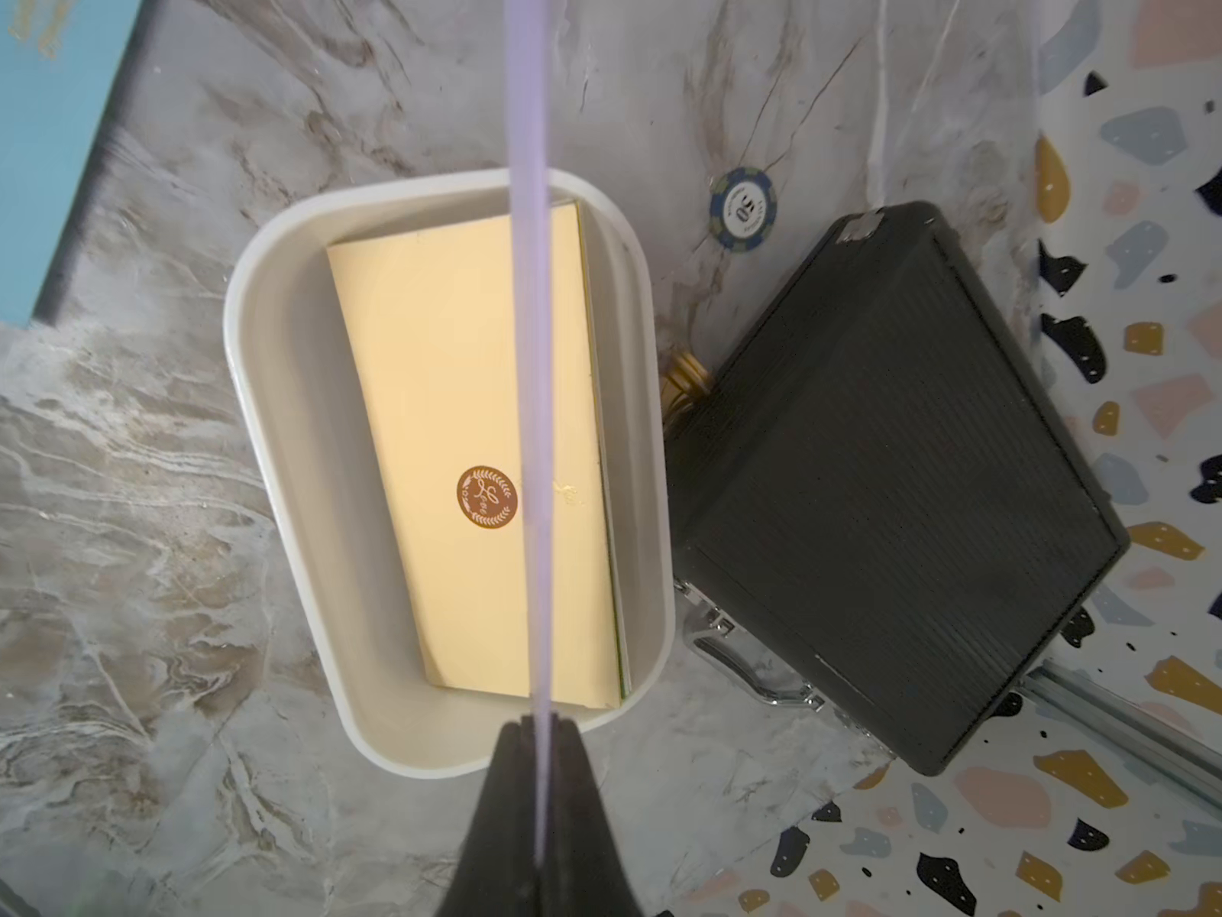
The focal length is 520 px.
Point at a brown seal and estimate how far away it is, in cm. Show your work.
Location: (483, 491)
Opposite edges: (463, 473), (510, 520)
Size in pixels = √((510 − 463)² + (520 − 473)²) = 66 px
Physical size ≈ 3.0 cm
Distance = focal length × physical size ÷ size in pixels = 520 × 3.0 ÷ 66 = 23.6 cm
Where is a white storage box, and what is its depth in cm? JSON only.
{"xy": [426, 730], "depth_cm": 26.4}
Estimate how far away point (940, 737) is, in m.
0.347
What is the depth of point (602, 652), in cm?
25.0
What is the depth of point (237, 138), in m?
0.218
